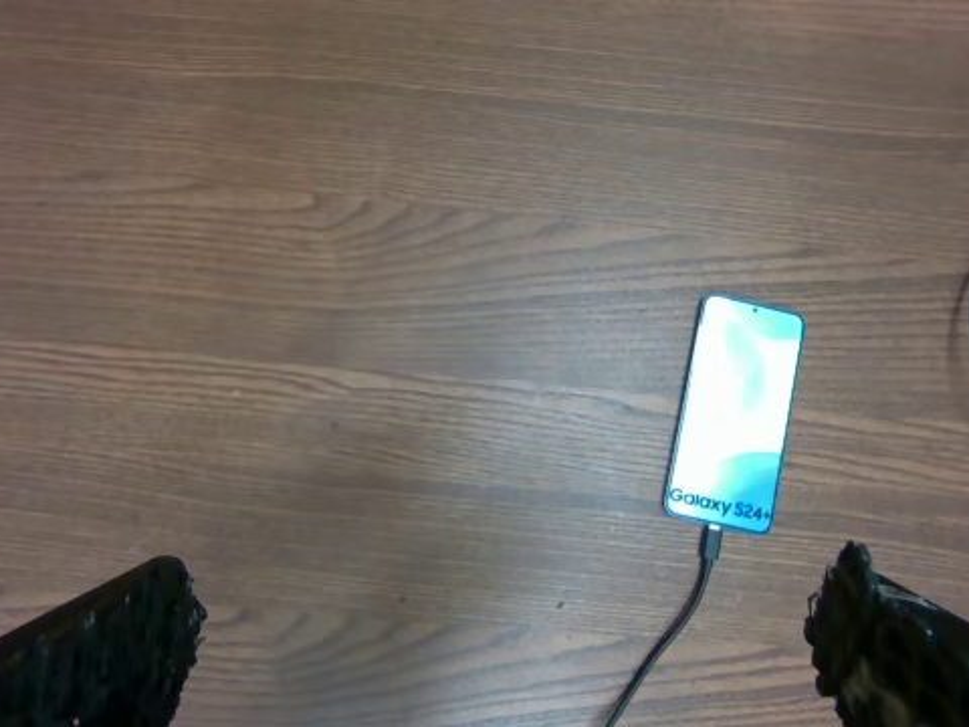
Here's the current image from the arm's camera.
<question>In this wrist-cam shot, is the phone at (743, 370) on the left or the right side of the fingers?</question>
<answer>right</answer>
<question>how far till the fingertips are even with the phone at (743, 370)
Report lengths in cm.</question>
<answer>33.9 centimeters</answer>
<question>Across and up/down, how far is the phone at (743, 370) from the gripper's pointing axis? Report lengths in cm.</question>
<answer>right by 15.7 centimeters, down by 13.3 centimeters</answer>
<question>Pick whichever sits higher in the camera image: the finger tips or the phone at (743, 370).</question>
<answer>the phone at (743, 370)</answer>
